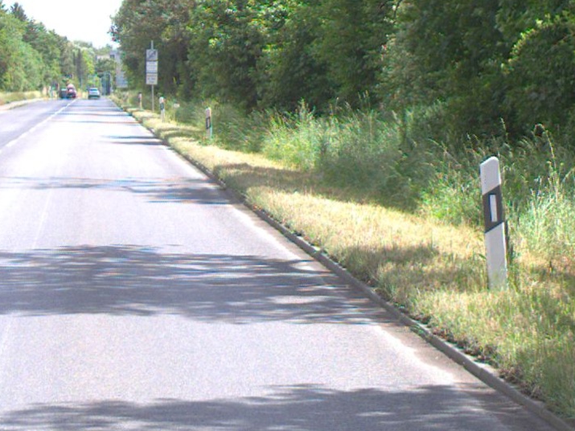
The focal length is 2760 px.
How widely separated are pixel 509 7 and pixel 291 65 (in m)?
33.2

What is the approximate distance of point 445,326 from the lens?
17.6 metres

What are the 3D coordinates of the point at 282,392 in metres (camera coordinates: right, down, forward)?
(-0.02, 0.91, 14.34)

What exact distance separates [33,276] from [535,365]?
30.2 feet

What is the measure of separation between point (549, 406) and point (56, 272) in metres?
10.3

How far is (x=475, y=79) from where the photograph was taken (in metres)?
45.4

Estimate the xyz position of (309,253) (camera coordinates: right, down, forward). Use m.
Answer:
(0.20, 0.36, 25.74)

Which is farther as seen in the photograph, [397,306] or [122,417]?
[397,306]

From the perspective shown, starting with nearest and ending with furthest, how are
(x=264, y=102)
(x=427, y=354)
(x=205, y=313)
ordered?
(x=427, y=354), (x=205, y=313), (x=264, y=102)

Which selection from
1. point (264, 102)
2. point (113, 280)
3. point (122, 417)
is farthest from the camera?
point (264, 102)

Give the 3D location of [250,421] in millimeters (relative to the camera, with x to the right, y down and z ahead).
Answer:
(-173, 961, 13003)

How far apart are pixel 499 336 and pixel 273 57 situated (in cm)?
5936

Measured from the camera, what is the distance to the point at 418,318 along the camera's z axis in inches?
739

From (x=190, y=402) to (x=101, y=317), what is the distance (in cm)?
494

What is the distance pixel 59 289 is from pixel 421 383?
6.81m

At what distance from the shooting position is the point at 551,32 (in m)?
34.9

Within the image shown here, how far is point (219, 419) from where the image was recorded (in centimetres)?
1313

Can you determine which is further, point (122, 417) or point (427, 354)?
point (427, 354)

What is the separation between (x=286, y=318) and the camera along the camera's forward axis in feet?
62.5

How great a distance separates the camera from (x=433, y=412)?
1355cm

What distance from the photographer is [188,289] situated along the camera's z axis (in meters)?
21.4

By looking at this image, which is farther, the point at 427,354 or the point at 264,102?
the point at 264,102

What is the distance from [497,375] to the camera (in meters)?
14.8
